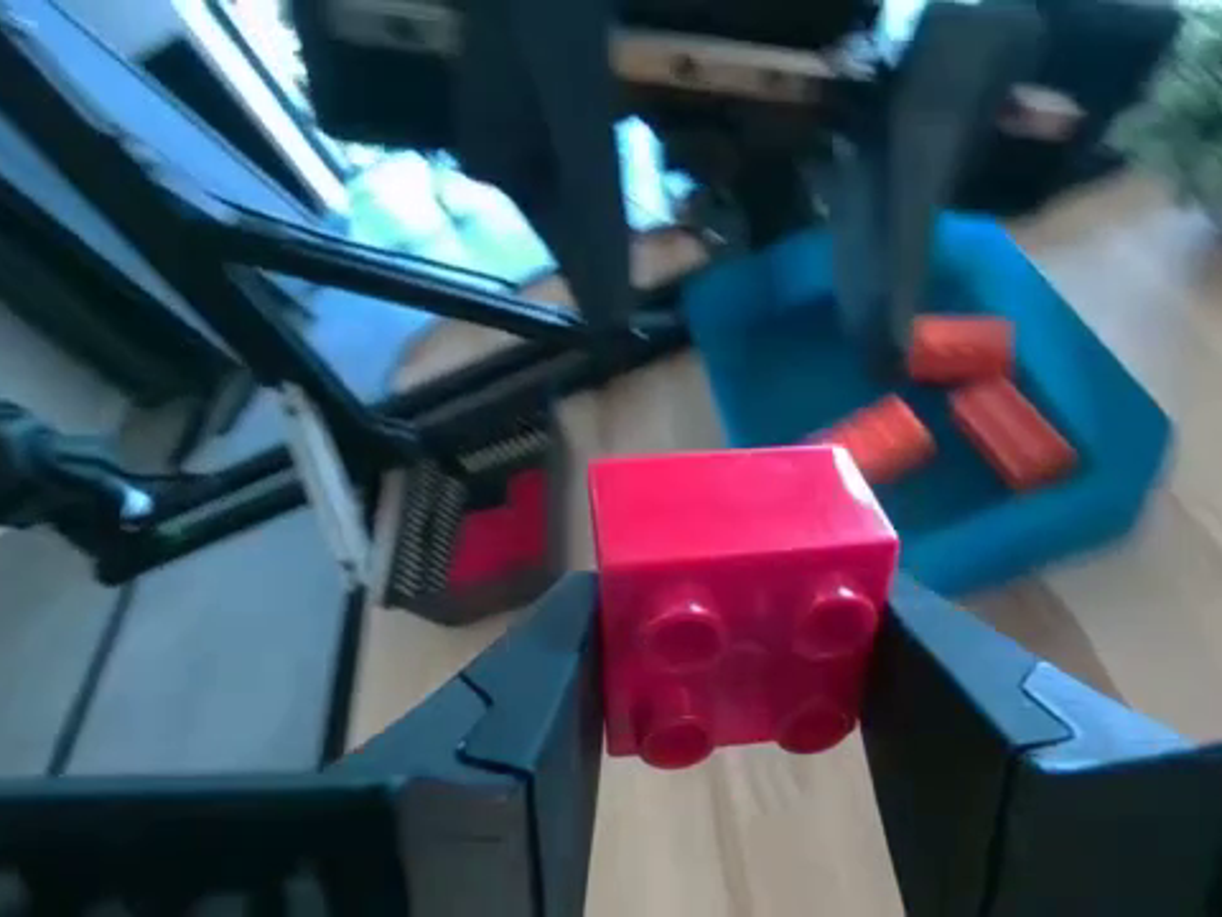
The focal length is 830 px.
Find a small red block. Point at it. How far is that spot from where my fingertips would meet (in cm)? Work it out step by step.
Where the fingertips would meet: pixel (727, 602), depth ≈ 10.9 cm
Small red block: pixel (961, 352), depth ≈ 46.6 cm
Forward = object depth - fingertip depth = 46.6 - 10.9 = 35.7 cm
Right of the fingertips ≈ 16.7 cm
Down from the fingertips ≈ -8.0 cm
Total distance = √(forward² + right² + down²) = √(35.7² + 16.7² + (-8.0)²) = 40.2 cm
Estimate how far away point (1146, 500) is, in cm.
37.0
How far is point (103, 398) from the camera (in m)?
2.805
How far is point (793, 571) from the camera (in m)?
0.087
